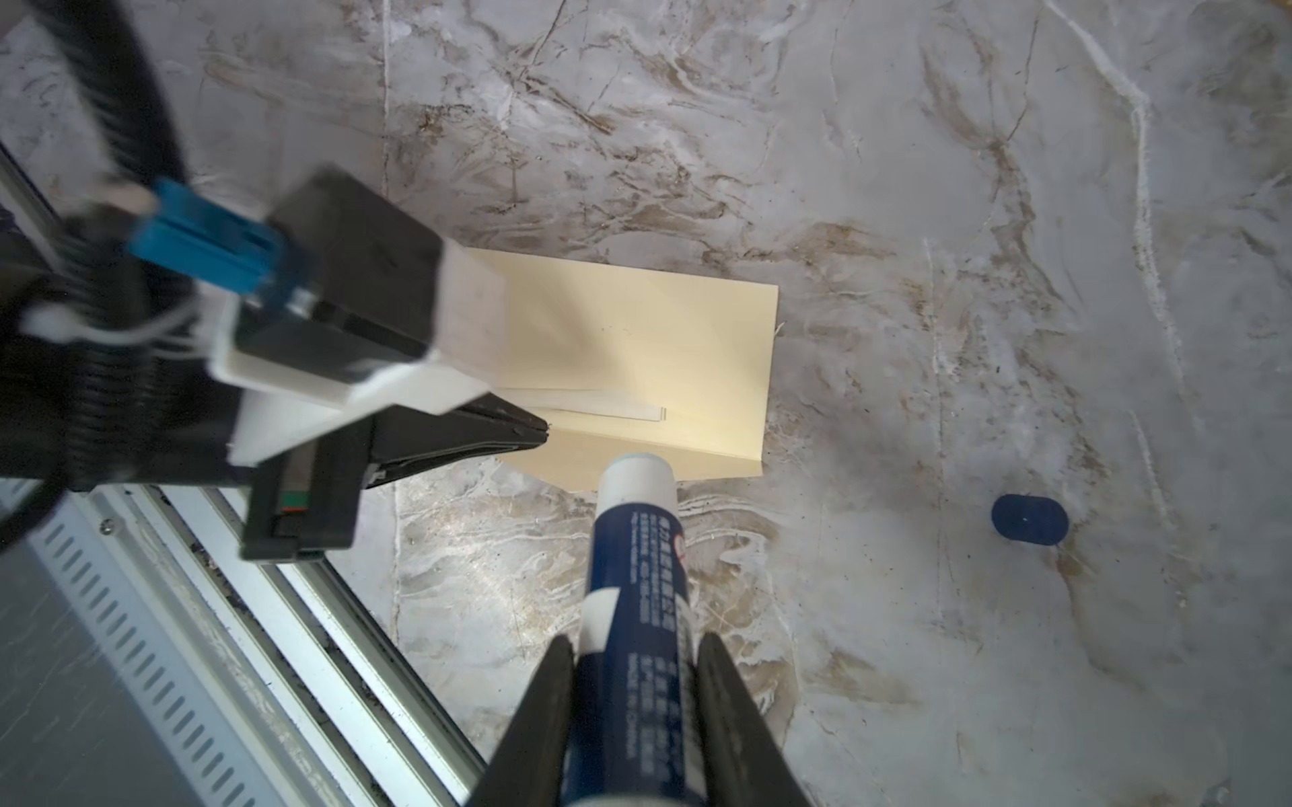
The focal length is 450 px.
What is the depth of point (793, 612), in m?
0.277
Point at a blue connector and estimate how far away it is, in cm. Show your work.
Position in the image: (195, 239)
Edge pixels: (193, 277), (224, 209)
Apparent size = √((224 − 193)² + (277 − 209)²) = 75 px
Physical size ≈ 1.3 cm
Depth = focal length × physical size ÷ apparent size = 450 × 1.3 ÷ 75 = 7.8 cm
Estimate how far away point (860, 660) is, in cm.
27.1
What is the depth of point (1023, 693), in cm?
26.4
